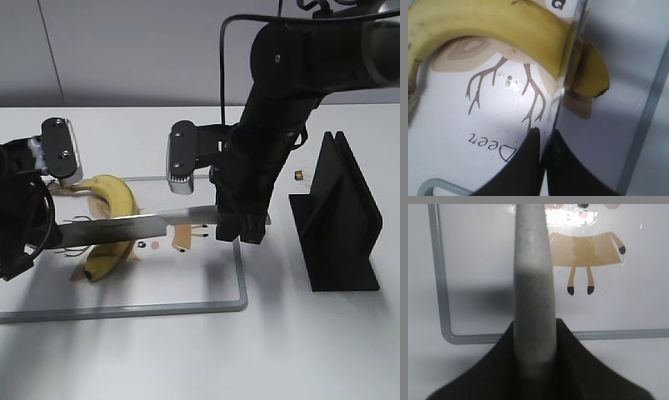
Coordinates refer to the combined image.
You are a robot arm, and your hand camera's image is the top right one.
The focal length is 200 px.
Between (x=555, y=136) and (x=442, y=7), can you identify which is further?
(x=442, y=7)

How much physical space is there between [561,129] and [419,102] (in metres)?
0.124

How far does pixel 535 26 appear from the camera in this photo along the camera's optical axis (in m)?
0.124

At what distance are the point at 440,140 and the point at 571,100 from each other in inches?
4.66

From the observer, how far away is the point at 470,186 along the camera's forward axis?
0.175 m

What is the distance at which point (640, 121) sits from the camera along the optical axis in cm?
15.4

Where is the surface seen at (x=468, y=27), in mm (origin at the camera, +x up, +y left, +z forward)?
(43, 47, 133)

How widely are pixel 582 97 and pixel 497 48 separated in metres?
0.078

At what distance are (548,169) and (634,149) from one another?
0.297 ft

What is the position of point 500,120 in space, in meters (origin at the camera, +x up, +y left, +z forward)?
(-0.024, 0.032, 0.167)

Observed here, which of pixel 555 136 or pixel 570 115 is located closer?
pixel 555 136

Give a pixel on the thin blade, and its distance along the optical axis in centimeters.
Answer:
(566, 77), 13.4 centimeters

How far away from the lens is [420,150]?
0.585 feet

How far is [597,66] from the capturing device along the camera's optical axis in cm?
13.2

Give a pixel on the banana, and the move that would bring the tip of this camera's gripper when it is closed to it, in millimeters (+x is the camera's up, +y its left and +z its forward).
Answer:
(510, 28), offset (73, 21, 7)

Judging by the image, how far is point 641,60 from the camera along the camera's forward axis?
0.492 ft

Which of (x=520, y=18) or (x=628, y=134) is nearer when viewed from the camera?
(x=520, y=18)

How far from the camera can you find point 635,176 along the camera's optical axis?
0.159 meters

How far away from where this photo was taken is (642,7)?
0.147 meters
